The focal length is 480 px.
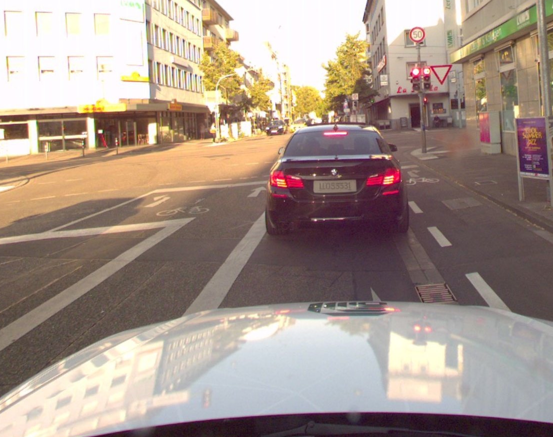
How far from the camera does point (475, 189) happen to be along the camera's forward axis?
28.2 ft

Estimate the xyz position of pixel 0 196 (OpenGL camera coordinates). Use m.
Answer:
(-7.15, 0.73, -14.00)

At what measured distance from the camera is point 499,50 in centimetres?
1310

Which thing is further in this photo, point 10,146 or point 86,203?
point 10,146

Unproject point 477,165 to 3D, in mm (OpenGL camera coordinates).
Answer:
(5201, 1318, -11958)

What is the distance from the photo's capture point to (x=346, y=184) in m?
5.77

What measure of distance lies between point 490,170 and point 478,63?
24.2 ft

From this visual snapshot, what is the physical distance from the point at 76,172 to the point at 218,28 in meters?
46.6

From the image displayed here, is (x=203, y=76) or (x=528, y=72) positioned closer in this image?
(x=528, y=72)

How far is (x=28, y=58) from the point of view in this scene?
3383 centimetres

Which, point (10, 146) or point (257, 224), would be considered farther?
point (10, 146)

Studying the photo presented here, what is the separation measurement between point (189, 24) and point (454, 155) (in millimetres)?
40004

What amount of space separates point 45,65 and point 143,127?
1535 cm

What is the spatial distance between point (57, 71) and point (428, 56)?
3125 centimetres

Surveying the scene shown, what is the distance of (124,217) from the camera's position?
870 centimetres

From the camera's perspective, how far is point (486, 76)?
14873 mm

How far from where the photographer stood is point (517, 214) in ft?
21.4

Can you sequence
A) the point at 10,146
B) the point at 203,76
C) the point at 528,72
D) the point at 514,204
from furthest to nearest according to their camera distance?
1. the point at 203,76
2. the point at 10,146
3. the point at 528,72
4. the point at 514,204

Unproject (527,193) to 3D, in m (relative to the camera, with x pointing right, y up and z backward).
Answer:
(4.11, 0.38, -7.56)

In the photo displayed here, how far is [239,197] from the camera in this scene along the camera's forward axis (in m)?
10.2

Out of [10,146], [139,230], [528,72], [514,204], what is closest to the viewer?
[514,204]

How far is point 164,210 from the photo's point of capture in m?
9.24

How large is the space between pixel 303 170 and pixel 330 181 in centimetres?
34
